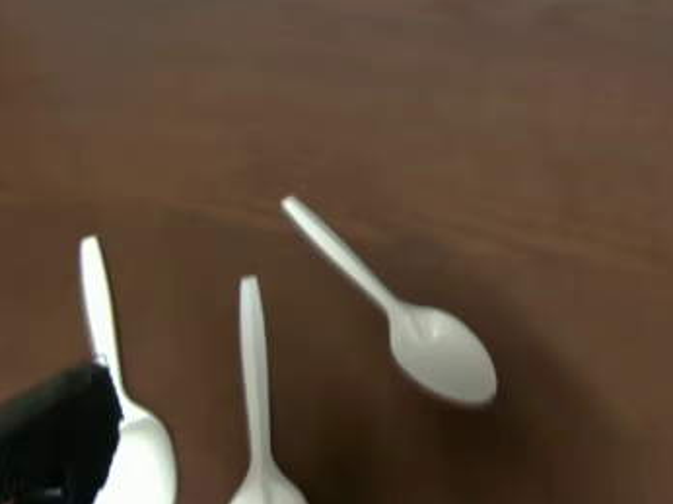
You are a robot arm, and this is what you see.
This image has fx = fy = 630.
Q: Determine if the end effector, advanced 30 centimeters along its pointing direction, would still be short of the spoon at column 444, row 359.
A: No
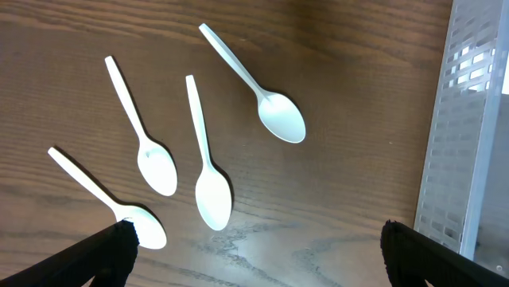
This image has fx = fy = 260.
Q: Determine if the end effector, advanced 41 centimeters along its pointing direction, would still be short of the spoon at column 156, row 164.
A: No
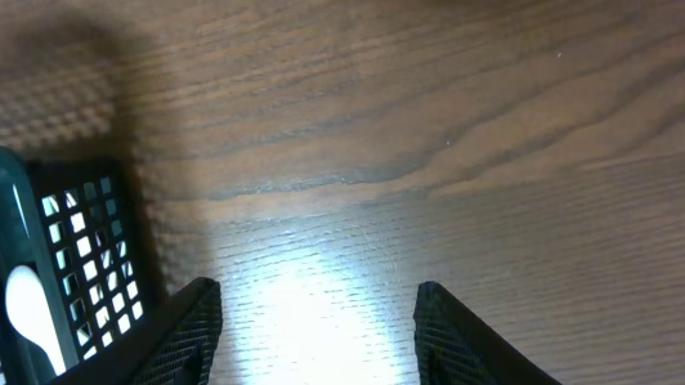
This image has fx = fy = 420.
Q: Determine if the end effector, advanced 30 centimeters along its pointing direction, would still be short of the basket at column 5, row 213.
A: No
